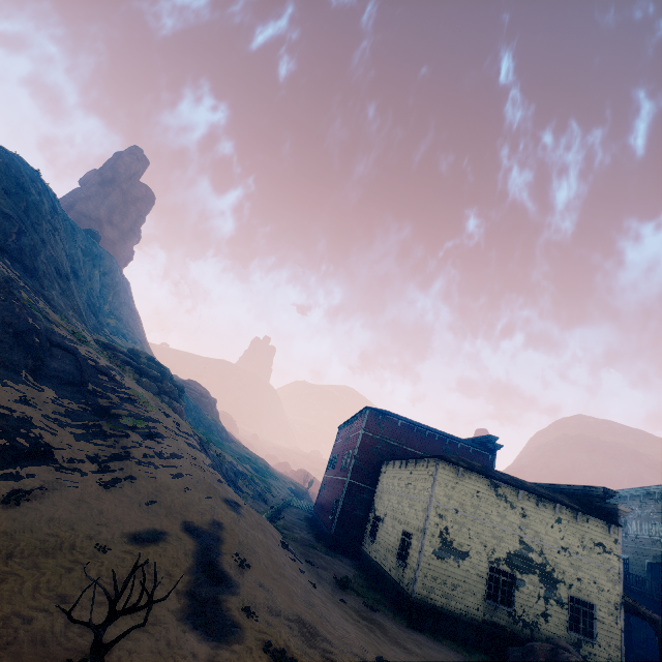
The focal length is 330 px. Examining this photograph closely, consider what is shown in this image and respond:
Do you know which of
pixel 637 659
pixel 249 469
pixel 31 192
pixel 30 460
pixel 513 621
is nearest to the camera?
pixel 30 460

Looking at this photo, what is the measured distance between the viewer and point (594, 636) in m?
15.1

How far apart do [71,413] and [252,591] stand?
1162 cm

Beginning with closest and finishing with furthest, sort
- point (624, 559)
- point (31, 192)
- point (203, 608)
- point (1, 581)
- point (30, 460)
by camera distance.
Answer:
point (1, 581), point (203, 608), point (30, 460), point (624, 559), point (31, 192)

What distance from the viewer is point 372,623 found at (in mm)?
12938

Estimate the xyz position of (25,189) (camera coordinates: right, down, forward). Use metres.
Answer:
(-29.75, -13.74, 32.22)

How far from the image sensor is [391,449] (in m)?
28.2

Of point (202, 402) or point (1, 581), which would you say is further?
point (202, 402)

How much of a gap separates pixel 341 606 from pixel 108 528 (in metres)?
9.30

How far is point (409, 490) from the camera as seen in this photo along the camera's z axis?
19.3 meters

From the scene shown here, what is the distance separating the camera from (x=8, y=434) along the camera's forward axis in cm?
1166

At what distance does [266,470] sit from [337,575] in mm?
45907

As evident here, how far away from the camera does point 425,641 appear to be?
13.1 meters

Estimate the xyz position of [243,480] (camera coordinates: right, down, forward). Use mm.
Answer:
(-9985, 17075, 37812)

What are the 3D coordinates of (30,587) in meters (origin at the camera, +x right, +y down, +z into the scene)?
(-6.35, 5.41, 7.00)

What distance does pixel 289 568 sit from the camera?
13242 mm

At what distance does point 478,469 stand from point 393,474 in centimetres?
693

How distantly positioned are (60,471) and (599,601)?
24.1 meters

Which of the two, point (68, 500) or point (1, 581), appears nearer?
point (1, 581)

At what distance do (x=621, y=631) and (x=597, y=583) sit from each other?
191 cm

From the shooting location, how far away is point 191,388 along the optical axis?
69.8 metres

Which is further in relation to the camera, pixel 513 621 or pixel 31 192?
pixel 31 192

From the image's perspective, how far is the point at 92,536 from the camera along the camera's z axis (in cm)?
964
